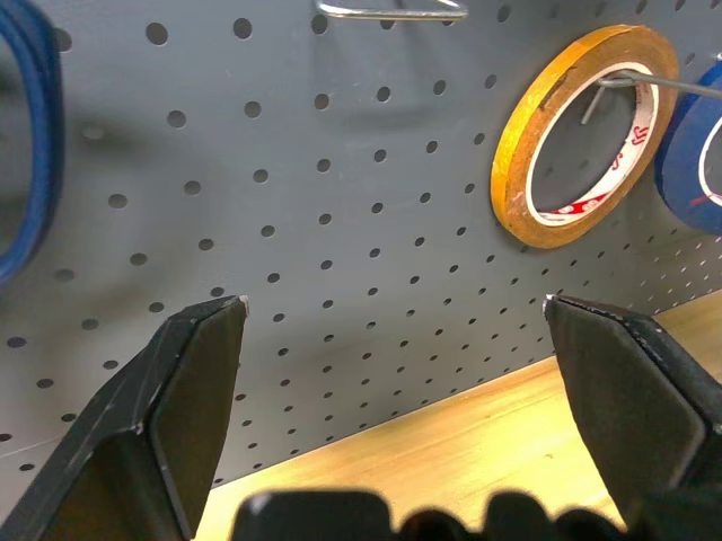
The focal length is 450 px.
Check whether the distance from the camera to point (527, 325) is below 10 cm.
no

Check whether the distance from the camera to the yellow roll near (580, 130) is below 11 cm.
no

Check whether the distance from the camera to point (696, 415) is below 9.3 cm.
yes

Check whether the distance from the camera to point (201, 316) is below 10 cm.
yes

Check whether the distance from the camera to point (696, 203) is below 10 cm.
no

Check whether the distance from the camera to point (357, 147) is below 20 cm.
yes

